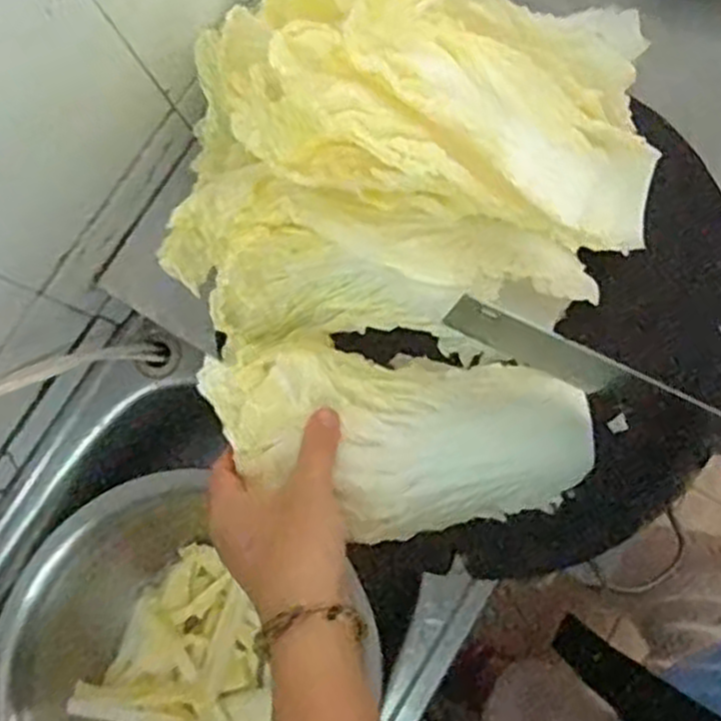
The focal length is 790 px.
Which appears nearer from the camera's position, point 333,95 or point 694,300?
point 333,95

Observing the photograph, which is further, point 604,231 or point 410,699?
point 410,699

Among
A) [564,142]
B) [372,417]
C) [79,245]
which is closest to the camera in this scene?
[564,142]

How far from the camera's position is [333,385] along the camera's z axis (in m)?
0.454

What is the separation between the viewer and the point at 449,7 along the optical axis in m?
0.378

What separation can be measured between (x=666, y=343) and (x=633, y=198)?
96 millimetres

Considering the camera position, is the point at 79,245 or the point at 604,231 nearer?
the point at 604,231

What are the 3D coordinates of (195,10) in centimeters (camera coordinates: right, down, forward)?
(-10.2, -21.9, 49.5)

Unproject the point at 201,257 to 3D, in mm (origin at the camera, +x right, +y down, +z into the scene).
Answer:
(-92, -62, 473)

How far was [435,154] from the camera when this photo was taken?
1.229 feet

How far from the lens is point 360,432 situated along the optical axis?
1.473 ft

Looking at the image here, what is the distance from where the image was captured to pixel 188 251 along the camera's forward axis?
47.0 cm

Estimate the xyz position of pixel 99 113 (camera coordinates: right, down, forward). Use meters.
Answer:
(-0.157, -0.151, 0.492)

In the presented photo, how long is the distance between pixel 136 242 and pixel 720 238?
1.281ft

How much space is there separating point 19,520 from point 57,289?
0.685ft

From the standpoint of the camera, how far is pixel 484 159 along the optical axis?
15.08 inches

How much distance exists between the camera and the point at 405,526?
1.486 ft

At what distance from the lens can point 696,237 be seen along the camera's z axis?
1.559 feet

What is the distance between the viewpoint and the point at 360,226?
409 millimetres

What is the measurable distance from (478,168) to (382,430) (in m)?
0.158

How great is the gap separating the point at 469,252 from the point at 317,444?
13.3 centimetres

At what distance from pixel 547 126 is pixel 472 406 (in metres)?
0.164

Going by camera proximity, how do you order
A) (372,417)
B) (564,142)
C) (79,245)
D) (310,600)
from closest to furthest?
(310,600)
(564,142)
(372,417)
(79,245)
